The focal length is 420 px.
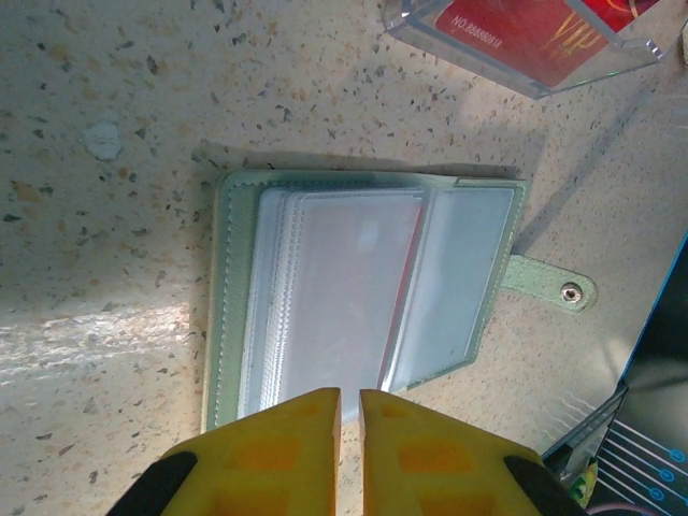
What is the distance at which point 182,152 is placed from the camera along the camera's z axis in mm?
103

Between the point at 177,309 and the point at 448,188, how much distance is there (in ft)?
0.356

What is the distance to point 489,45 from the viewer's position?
14.2 cm

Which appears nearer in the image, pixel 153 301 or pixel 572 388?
pixel 153 301

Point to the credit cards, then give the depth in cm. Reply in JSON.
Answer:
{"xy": [409, 270], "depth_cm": 16.3}

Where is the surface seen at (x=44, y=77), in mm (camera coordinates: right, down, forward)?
(-59, -35, 81)

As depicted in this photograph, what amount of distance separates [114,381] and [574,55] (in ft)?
0.624

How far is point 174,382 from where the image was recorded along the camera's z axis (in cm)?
12.5

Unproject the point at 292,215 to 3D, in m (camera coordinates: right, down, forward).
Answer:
(-0.014, -0.012, 0.115)

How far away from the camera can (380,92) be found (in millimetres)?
136

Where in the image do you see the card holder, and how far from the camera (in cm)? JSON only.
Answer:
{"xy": [231, 324], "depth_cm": 12.1}

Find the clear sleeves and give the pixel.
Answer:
[344,280]

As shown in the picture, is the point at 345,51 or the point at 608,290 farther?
the point at 608,290

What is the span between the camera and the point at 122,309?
4.21 inches

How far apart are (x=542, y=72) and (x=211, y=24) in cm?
13.1

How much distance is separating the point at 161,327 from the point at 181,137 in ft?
0.171

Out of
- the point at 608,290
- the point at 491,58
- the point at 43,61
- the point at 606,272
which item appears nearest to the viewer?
the point at 43,61

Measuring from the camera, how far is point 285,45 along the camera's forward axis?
110 mm

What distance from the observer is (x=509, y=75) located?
0.168 metres

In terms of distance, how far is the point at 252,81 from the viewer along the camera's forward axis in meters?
0.108
